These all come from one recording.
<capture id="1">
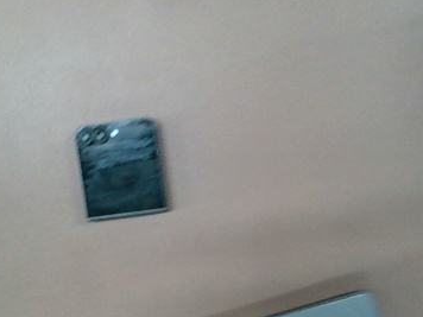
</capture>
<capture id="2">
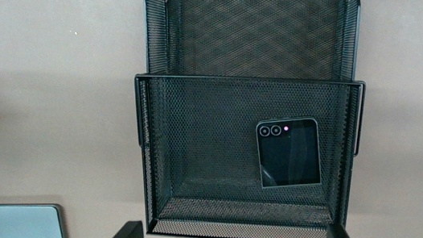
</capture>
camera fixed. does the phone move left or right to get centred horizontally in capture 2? left
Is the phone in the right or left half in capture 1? left
